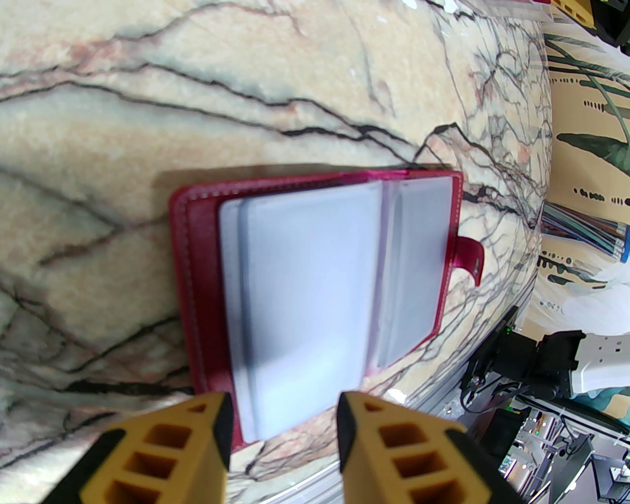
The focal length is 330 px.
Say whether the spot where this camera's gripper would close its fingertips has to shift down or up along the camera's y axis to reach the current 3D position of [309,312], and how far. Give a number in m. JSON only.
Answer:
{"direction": "up", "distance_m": 0.022}

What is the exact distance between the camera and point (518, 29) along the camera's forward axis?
0.781 feet

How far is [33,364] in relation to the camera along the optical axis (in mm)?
65

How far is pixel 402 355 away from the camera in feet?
0.553

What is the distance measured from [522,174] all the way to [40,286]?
401 mm

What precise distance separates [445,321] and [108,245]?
22.3 cm

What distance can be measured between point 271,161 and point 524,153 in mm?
335

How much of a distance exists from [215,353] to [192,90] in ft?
0.247

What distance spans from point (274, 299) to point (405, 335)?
0.097 metres

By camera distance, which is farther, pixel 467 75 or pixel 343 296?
pixel 467 75

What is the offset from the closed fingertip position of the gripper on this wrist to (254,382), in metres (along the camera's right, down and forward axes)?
(-0.005, 0.001, 0.011)

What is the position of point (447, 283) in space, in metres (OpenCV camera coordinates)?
(0.098, 0.025, 0.180)

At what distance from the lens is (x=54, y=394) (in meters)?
0.070

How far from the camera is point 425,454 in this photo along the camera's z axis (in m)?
0.055

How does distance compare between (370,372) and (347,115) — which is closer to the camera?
(347,115)

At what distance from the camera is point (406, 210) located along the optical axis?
13.3cm

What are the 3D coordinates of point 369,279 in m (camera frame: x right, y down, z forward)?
(0.033, 0.014, 0.124)

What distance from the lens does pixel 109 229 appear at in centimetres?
7.4

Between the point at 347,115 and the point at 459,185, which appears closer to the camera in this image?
the point at 347,115

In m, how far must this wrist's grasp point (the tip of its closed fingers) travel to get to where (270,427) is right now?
0.035

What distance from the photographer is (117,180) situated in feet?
0.238

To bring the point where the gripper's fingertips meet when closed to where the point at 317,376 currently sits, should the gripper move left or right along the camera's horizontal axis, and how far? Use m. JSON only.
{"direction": "right", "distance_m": 0.018}

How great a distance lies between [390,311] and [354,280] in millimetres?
38

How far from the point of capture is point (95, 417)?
80mm

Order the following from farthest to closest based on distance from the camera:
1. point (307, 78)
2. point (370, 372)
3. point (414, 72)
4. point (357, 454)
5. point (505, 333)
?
1. point (505, 333)
2. point (370, 372)
3. point (414, 72)
4. point (307, 78)
5. point (357, 454)

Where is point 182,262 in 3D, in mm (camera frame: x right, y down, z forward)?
(-27, 5, 83)

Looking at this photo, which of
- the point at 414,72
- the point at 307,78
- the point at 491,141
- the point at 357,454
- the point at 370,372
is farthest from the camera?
the point at 491,141
